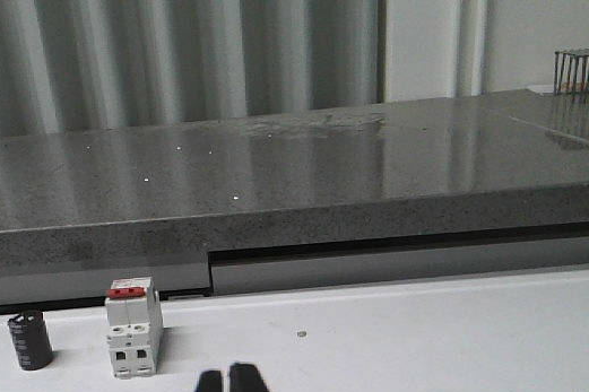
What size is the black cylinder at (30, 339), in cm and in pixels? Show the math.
Physical size ≈ 5.3 cm
Endpoints: (23, 312), (38, 368)
Apparent size = sqrt((38 - 23)^2 + (368 - 312)^2) = 58 px
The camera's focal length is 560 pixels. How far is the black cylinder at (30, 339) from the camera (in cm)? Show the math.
Distance from the camera = focal length * physical size / apparent size = 560 * 5.3 / 58 = 51.2 cm
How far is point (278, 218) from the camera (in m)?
0.552
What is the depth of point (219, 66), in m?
1.040
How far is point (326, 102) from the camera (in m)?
1.088
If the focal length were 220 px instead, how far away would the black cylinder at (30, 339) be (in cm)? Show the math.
Distance from the camera = focal length * physical size / apparent size = 220 * 5.3 / 58 = 20.1 cm
